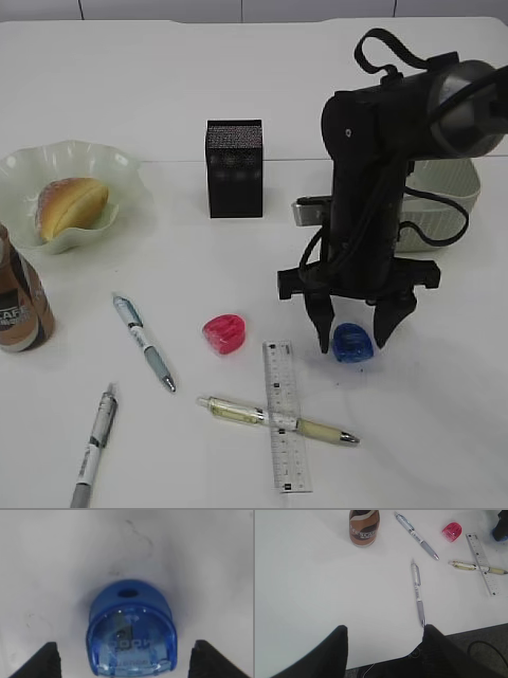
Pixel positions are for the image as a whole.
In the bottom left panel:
With the gripper opened to 6 cm, will the blue pencil sharpener at (132, 629) fit between the fingers? Yes or no?
Answer:
yes
How far back from the lens is the blue pencil sharpener at (132, 629)?
Answer:
approximately 11.3 cm
